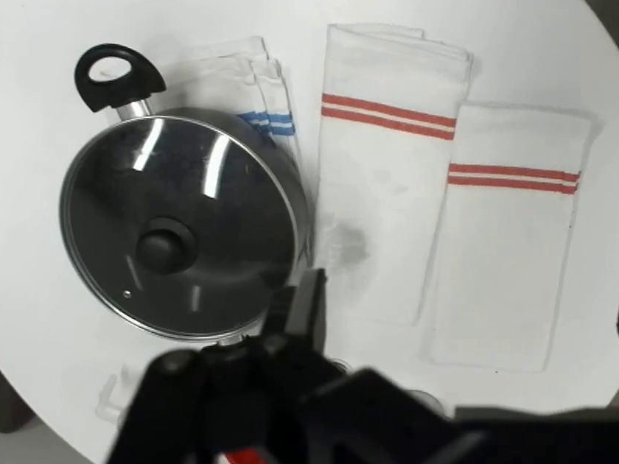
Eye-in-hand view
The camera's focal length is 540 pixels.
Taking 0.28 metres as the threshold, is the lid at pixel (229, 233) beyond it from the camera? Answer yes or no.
yes
